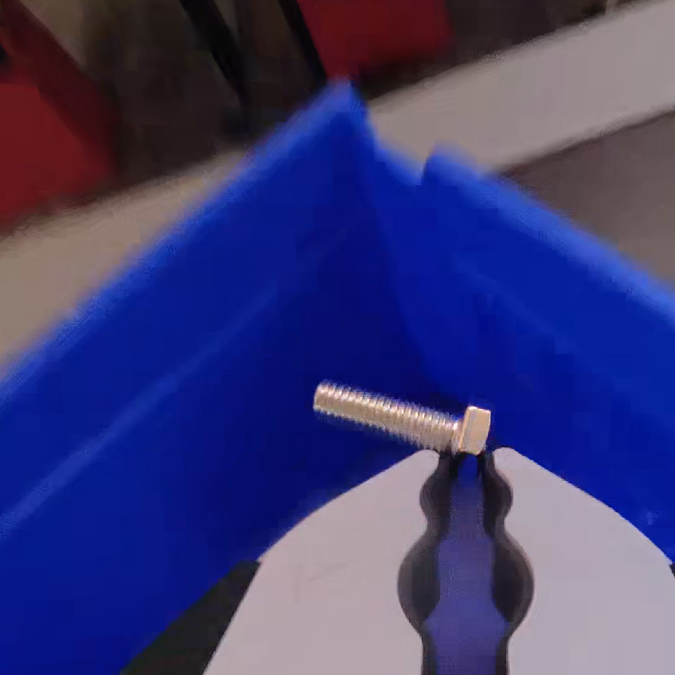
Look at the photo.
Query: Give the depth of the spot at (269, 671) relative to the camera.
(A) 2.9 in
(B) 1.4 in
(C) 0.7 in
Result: (A)
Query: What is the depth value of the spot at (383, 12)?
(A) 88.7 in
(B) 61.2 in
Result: (B)
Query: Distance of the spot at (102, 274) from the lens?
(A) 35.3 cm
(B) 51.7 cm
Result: (A)
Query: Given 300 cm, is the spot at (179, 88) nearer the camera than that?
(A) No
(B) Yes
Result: (B)
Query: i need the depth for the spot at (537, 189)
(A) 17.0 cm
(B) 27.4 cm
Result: (B)
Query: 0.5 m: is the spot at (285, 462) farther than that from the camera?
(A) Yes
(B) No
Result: (B)
